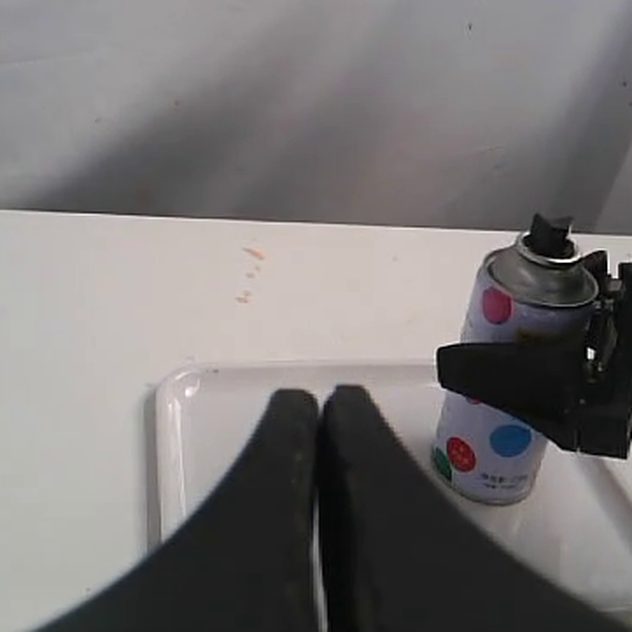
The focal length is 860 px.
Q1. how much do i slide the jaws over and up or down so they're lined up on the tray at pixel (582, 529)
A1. 15cm right, 24cm down

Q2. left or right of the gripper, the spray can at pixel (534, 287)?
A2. right

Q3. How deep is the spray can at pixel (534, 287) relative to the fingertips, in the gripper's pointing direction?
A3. 29cm

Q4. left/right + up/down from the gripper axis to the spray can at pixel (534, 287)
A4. 11cm right, 9cm down

